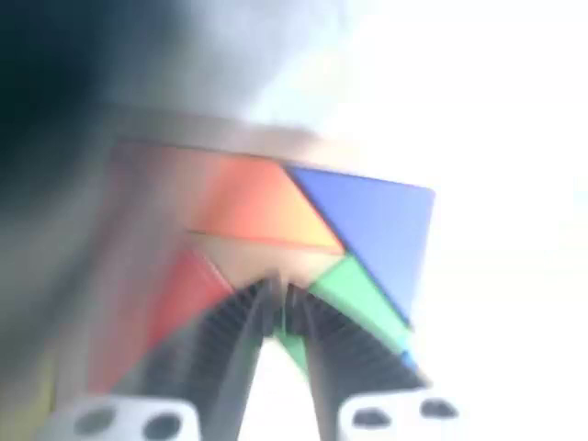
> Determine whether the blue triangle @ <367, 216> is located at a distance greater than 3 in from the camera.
Yes.
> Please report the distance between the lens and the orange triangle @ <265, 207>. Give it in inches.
Depth: 5.5 in.
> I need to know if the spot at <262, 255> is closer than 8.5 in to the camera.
Yes.
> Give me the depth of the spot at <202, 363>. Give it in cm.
8.9 cm from the camera.
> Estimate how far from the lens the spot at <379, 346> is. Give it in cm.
About 9.5 cm.
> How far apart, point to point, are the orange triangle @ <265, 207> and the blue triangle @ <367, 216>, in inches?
1.3 in
